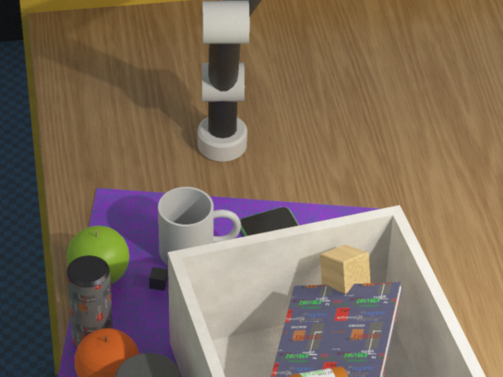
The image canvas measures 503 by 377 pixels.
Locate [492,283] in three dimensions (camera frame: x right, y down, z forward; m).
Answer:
(0.322, 0.126, 2.314)

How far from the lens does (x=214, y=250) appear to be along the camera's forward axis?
2110 millimetres

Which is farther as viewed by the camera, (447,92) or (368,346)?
(447,92)

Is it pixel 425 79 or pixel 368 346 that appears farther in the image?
pixel 425 79

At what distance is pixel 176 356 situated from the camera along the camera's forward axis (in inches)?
86.44

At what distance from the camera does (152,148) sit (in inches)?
97.87

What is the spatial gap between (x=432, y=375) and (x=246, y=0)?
538 millimetres

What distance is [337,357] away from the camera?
2.058m

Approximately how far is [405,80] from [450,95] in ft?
0.237

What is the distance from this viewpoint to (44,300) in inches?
136.01

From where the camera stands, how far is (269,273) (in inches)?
85.38

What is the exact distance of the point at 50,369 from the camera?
333.0 centimetres

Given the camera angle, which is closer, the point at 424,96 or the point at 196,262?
the point at 196,262

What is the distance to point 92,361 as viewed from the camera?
6.947 feet

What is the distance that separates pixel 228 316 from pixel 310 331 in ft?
0.475

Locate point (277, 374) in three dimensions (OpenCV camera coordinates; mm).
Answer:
(32, 223, 2080)

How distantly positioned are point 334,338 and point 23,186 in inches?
67.55
